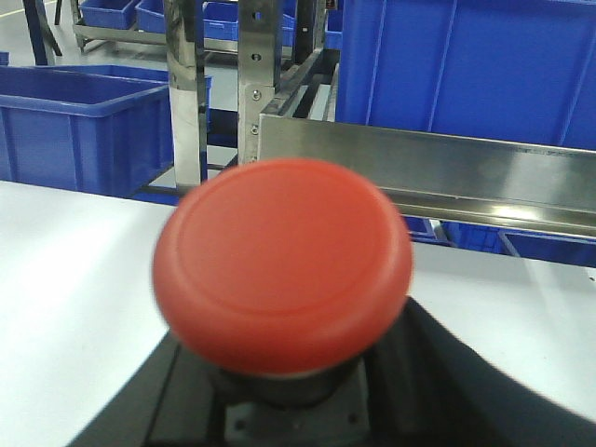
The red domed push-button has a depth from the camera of 7.3 centimeters.
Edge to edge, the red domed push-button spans 4.2 centimeters.
